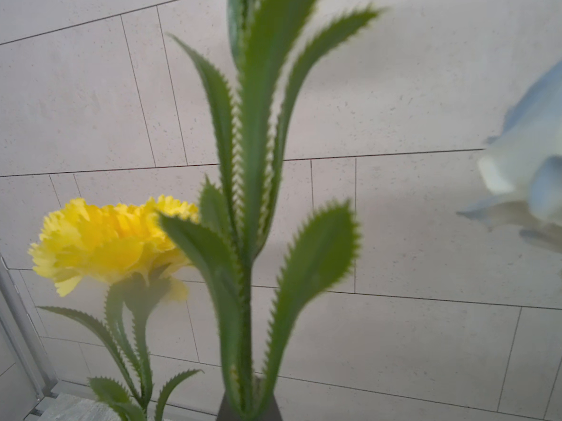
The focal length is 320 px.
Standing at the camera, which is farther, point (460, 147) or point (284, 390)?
point (284, 390)

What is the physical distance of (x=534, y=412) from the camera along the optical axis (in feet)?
1.055

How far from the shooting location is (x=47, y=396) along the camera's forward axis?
497 mm

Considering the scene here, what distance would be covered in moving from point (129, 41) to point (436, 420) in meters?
0.458

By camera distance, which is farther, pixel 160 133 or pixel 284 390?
pixel 284 390

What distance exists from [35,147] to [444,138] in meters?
0.400

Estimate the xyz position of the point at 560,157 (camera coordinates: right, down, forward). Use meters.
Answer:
(0.060, -0.011, 0.076)

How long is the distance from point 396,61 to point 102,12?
9.55 inches

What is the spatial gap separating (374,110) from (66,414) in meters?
0.560

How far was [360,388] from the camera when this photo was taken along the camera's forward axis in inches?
14.26

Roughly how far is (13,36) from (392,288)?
0.425 m

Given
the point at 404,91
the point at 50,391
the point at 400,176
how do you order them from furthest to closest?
1. the point at 50,391
2. the point at 400,176
3. the point at 404,91

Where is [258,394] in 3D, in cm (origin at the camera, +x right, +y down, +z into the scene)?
(-0.6, 4.2, 7.9)

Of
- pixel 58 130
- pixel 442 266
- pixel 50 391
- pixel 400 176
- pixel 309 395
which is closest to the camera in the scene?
pixel 400 176

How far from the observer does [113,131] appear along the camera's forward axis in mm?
300

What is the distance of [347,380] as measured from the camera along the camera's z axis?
36.3 cm

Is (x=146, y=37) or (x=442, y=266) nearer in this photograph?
(x=146, y=37)

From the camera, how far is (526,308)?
287 mm

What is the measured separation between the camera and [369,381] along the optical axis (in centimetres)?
35.6

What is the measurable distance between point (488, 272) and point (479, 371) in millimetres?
101

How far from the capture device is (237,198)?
0.198ft

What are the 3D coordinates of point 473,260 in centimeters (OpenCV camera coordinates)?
(15.5, 3.8, 28.1)

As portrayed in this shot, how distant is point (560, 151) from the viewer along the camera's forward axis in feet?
0.265
